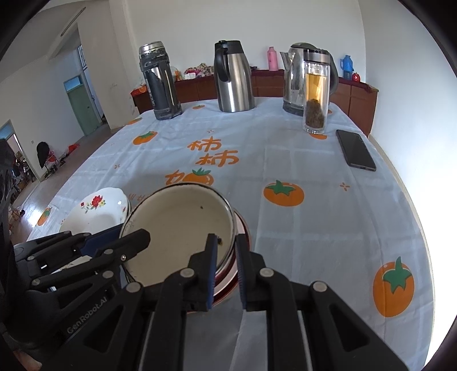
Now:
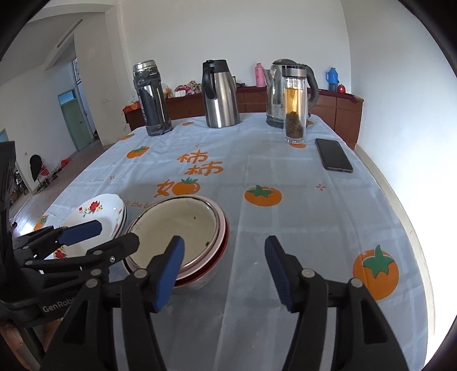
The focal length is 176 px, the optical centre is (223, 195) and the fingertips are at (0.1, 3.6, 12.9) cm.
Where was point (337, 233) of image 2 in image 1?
[361, 242]
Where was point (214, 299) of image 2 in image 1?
[229, 315]
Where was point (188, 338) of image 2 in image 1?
[199, 355]
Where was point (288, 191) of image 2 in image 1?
[311, 189]
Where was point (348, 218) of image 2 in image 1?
[372, 225]
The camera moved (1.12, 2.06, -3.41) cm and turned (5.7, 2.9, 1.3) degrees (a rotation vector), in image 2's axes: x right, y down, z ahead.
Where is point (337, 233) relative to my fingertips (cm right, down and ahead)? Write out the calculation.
In image 1: (361, 242)
Lens distortion: too large to triangulate
Depth by eye: about 21.1 cm
Right of the camera: about 16.6 cm
Down from the camera: about 5.5 cm
From the fingertips = (right, down, depth) - fingertips = (16.6, 5.5, 21.1) - (0.1, 3.6, 12.9) = (16.5, 1.9, 8.2) cm
Between the fingers? no
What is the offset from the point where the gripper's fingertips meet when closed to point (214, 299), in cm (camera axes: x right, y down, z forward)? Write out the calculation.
In image 1: (229, 315)
Lens distortion: too large to triangulate
Depth by eye: about 17.2 cm
Right of the camera: about -1.0 cm
Down from the camera: about 11.7 cm
From the fingertips = (right, down, depth) - fingertips = (-1.0, 11.7, 17.2) - (0.1, 3.6, 12.9) = (-1.1, 8.1, 4.3) cm
Between the fingers? no
